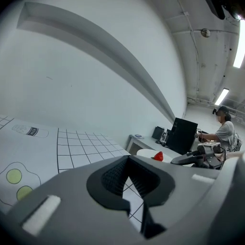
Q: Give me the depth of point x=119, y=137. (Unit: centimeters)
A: around 82.8 centimeters
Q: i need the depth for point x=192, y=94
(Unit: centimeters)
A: around 236.6 centimeters
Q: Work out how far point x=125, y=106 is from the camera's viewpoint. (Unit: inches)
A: around 29.4 inches
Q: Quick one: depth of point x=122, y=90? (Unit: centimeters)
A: around 66.8 centimeters
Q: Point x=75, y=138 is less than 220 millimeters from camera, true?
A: nope
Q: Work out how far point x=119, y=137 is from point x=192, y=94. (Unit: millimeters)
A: around 3899 millimeters
